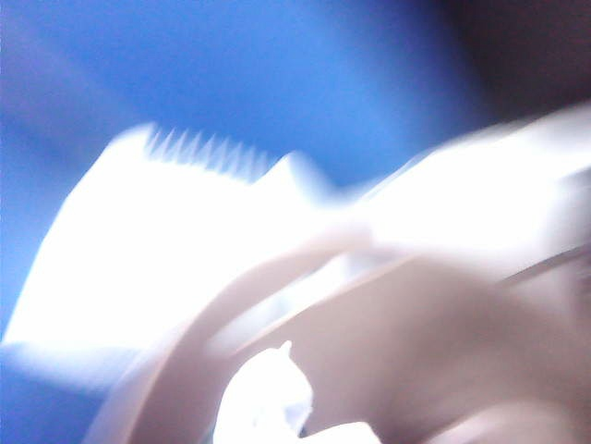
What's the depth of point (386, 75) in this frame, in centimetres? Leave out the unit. 42
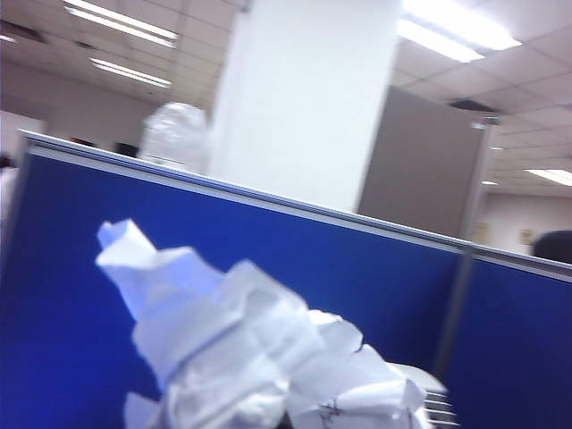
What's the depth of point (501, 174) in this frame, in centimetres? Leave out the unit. 477
